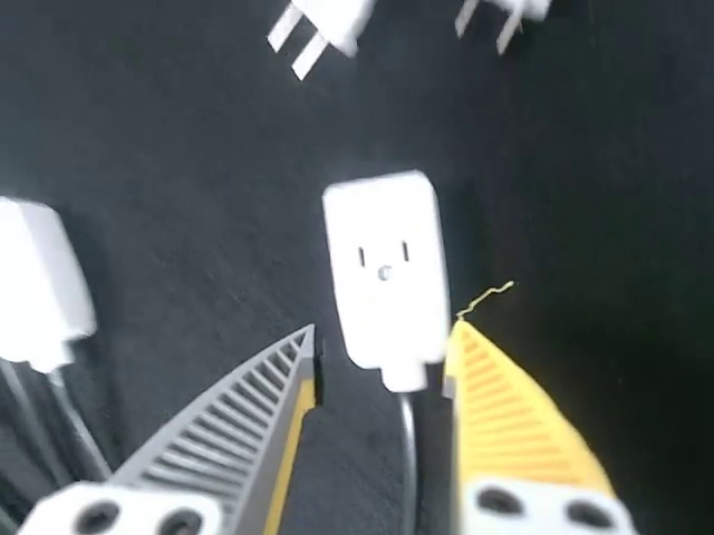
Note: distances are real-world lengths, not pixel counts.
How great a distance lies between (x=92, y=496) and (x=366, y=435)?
0.10 meters

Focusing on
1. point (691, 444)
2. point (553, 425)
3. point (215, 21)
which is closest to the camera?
point (553, 425)

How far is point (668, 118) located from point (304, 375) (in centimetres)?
12.0

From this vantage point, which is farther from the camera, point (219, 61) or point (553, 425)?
point (219, 61)

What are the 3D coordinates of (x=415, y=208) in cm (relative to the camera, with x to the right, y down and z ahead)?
(1.9, -1.4, 13.9)

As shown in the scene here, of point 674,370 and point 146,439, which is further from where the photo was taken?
point 146,439

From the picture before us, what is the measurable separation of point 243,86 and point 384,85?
0.159ft

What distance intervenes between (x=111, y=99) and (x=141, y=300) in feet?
0.24

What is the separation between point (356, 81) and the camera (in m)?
0.16

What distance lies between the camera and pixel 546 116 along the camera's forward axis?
0.15 meters

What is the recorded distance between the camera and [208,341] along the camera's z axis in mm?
177

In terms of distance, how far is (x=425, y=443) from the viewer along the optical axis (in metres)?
0.16

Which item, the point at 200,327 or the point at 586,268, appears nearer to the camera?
the point at 586,268

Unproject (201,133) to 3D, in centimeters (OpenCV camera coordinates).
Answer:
(-5.0, -4.5, 17.7)

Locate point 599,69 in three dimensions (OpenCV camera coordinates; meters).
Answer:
(0.072, -0.054, 0.143)

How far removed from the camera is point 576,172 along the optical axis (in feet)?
0.48

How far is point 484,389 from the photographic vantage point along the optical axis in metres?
0.10

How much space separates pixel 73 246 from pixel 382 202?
0.12 metres

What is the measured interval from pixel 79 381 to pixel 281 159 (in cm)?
11.4

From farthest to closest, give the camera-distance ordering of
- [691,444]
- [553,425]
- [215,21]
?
1. [215,21]
2. [691,444]
3. [553,425]

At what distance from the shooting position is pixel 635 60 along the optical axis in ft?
0.46

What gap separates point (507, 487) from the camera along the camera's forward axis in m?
0.07

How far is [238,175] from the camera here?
0.570 feet
